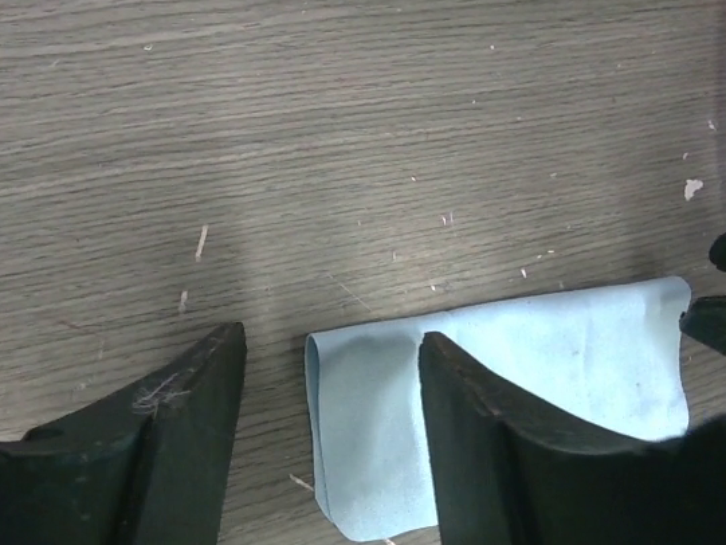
[request] So how far away from us is the spot at (x=85, y=100) in this picture?
A) 14.2 cm
B) 9.3 cm
[reply] A
[request] So how far away from us is the spot at (x=109, y=459) in this picture?
A) 4.1 cm
B) 8.9 cm
C) 6.0 cm
D) 13.2 cm
[reply] C
[request] So how far away from us is the spot at (x=38, y=302) in this picture?
A) 103.3 cm
B) 52.5 cm
C) 26.7 cm
D) 13.6 cm
[reply] D
[request] So how far away from us is the spot at (x=571, y=132) in this picture?
A) 12.4 cm
B) 19.1 cm
C) 29.5 cm
D) 45.5 cm
[reply] B
[request] So how far away from us is the spot at (x=506, y=97) in this picture?
A) 39.7 cm
B) 18.3 cm
C) 27.0 cm
D) 12.4 cm
[reply] B
[request] So how far away from us is the spot at (x=648, y=403) in this picture?
A) 10.5 cm
B) 35.8 cm
C) 19.4 cm
D) 66.1 cm
[reply] C
